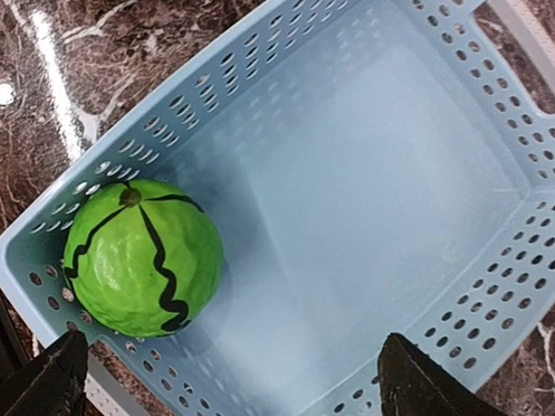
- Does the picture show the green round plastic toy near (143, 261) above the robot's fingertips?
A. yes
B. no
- A
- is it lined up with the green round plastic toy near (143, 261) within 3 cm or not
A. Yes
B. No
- B
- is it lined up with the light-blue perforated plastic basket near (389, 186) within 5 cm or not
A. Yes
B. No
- B
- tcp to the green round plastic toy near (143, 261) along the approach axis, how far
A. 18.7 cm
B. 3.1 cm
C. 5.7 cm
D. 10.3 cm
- C
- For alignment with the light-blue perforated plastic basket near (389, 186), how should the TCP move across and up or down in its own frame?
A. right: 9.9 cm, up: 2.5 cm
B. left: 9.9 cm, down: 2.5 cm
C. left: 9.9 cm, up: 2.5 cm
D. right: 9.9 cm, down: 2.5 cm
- D
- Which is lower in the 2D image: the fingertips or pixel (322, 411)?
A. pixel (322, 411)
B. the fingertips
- A
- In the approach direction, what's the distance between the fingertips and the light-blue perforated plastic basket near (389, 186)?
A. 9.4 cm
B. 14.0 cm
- B
